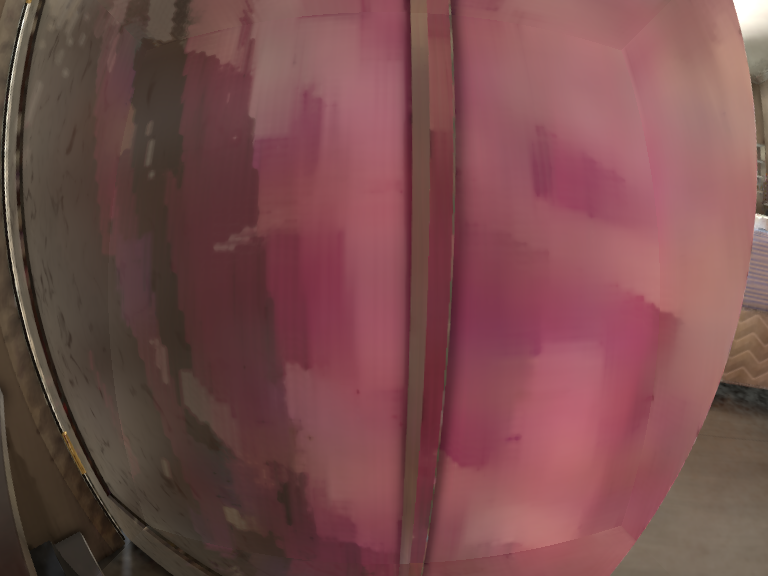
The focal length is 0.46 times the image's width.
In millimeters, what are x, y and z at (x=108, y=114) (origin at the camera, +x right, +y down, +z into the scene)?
(-177, -112, 157)

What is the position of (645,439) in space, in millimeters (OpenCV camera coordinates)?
(104, 60, 103)

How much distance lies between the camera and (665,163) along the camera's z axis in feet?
0.27

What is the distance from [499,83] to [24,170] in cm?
48.4

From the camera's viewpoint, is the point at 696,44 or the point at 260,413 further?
the point at 260,413

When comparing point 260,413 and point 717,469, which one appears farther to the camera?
point 717,469

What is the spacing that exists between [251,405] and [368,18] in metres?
0.18

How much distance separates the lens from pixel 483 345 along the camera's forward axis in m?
0.12

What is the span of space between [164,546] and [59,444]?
0.826 ft

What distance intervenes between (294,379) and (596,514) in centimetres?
15.5

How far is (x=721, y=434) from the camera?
67.8 centimetres

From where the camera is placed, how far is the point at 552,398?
0.371ft

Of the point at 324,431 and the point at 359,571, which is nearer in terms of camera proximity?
the point at 324,431

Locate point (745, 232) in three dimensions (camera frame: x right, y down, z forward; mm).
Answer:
(125, -19, 74)

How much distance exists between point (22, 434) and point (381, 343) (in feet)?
2.07

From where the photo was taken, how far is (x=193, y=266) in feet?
0.51

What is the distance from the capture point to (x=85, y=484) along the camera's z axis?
40.0 centimetres

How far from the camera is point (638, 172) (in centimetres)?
8.6

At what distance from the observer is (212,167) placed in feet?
0.45

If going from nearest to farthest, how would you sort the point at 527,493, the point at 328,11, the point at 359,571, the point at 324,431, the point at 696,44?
1. the point at 696,44
2. the point at 328,11
3. the point at 527,493
4. the point at 324,431
5. the point at 359,571

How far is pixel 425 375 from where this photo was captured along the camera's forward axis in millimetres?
118

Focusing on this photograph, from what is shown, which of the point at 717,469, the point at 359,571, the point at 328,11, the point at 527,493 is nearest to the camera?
the point at 328,11

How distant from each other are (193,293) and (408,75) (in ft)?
0.46
